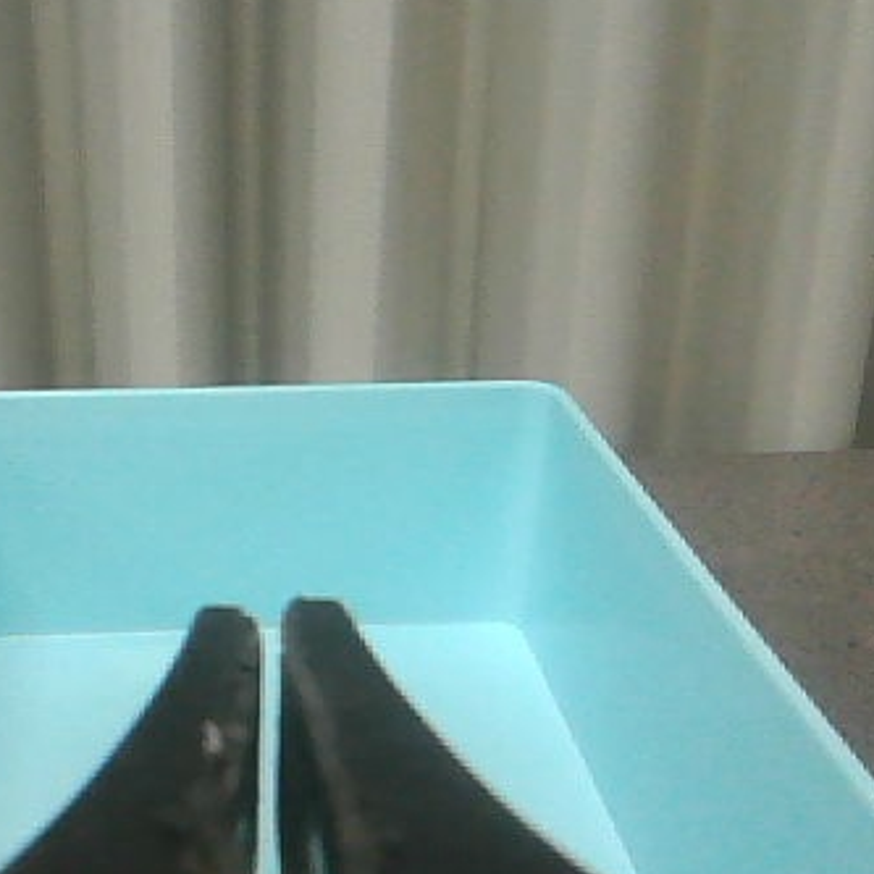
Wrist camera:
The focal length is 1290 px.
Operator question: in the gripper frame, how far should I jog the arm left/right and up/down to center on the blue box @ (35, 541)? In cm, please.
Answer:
left by 8.1; down by 15.4
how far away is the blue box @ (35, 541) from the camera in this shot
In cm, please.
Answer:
49.2
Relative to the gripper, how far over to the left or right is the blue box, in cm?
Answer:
left by 8.1
